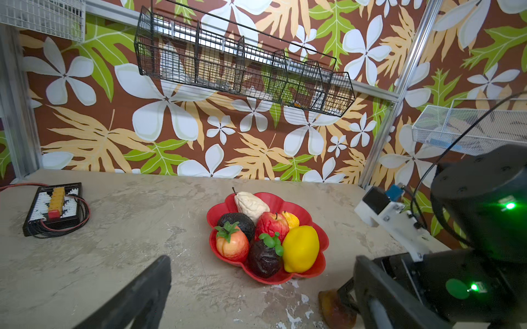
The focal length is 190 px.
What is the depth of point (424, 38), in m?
0.714
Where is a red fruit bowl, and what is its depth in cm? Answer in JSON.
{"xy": [226, 207], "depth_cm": 42.8}
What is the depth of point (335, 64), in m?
0.658
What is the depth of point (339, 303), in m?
0.274
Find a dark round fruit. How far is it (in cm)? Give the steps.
Position in the image: (246, 225)
Opposite edges: (222, 215), (255, 232)
Size in pixels = sqrt((255 - 222)^2 + (232 - 215)^2) = 37 px
Actual size: about 7.4 cm
Depth = focal length * actual size / size in pixels = 190 * 7.4 / 37 = 38.0 cm
